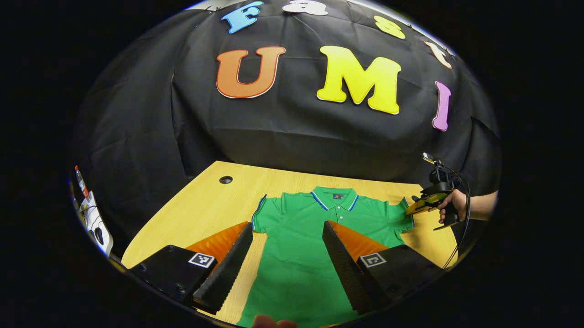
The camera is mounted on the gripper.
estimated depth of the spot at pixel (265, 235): 31 centimetres
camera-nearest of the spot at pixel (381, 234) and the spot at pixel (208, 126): the spot at pixel (381, 234)
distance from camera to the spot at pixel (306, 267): 23 centimetres
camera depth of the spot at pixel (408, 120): 44 centimetres
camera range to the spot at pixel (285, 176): 59 centimetres
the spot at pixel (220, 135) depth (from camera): 59 centimetres
